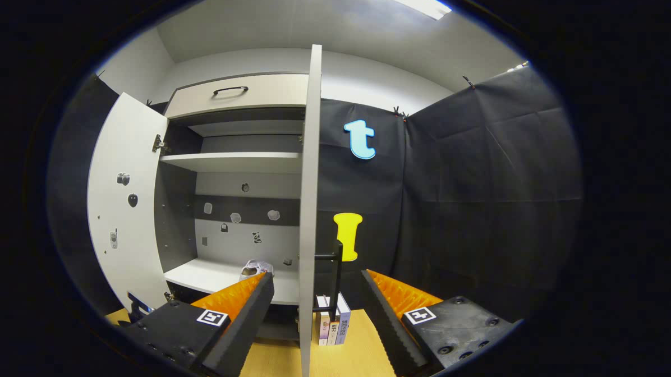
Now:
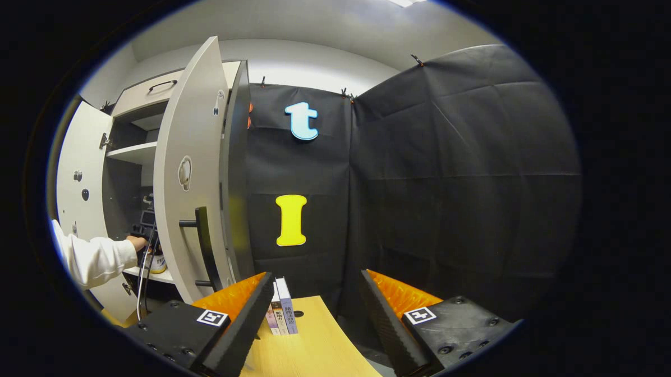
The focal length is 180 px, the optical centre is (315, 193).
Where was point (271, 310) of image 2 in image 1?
[327, 323]
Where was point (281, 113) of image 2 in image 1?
[340, 130]
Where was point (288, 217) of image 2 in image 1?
[344, 234]
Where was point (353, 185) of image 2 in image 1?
[406, 205]
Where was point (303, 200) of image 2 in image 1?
[359, 218]
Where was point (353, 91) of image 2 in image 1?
[405, 109]
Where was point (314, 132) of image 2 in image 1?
[372, 151]
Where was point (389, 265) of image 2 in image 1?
[434, 283]
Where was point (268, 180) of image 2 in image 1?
[327, 197]
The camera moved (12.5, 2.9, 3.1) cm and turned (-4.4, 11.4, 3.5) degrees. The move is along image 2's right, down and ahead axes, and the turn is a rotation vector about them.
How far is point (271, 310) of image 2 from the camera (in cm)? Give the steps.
Match in image 1: (327, 323)
Lens distortion: too large to triangulate
Depth by eye ≈ 46.6 cm
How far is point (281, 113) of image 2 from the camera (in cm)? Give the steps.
Match in image 1: (340, 130)
Lens distortion: too large to triangulate
Depth by eye ≈ 98.9 cm
